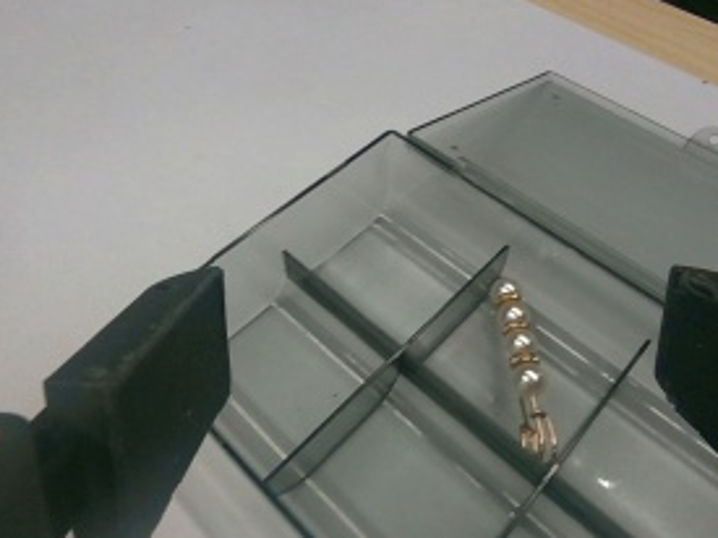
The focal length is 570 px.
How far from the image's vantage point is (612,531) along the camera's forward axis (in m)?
0.169

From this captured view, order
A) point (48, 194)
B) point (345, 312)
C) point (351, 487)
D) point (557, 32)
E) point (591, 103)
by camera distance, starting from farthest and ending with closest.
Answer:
point (557, 32), point (591, 103), point (48, 194), point (345, 312), point (351, 487)

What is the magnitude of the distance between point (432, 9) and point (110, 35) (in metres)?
0.197

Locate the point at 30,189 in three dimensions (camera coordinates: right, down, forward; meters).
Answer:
(-0.153, -0.037, 0.272)

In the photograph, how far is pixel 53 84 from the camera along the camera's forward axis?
0.320 m

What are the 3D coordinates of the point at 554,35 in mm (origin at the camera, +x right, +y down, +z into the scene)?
(119, -141, 334)

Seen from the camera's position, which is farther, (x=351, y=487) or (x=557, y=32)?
(x=557, y=32)

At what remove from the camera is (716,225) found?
241 millimetres

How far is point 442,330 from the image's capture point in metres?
0.206

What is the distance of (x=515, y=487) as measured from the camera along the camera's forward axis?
0.182 meters

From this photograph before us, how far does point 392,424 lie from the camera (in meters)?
0.196

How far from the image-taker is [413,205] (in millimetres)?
251

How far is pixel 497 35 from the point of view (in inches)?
13.17

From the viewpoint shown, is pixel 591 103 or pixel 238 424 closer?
pixel 238 424

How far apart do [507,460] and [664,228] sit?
131 millimetres

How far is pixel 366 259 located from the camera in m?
0.238

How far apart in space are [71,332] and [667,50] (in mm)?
371

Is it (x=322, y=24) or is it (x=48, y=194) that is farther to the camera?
(x=322, y=24)

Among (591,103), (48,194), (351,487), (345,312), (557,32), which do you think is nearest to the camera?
(351,487)

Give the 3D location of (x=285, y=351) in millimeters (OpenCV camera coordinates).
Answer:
(-27, 31, 215)

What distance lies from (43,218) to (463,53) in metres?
0.235

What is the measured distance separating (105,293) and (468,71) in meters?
0.219

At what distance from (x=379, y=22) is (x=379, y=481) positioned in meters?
0.274
